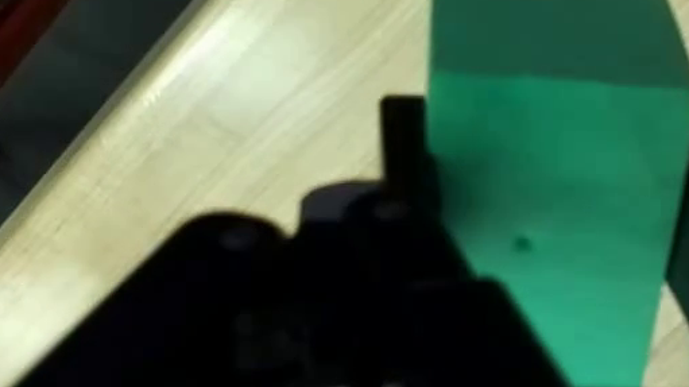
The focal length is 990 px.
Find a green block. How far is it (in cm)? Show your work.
Pixel: (558, 104)
Edge pixels: (439, 170), (683, 182)
Span in pixels = sqrt((683 - 439)**2 + (182 - 170)**2) = 244 px
True span ~ 3.5 cm
Distance from the camera = focal length * true span / span in pixels = 990 * 3.5 / 244 = 14.2 cm
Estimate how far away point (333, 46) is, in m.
0.429
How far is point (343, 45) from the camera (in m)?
0.428
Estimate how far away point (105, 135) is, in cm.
45.8
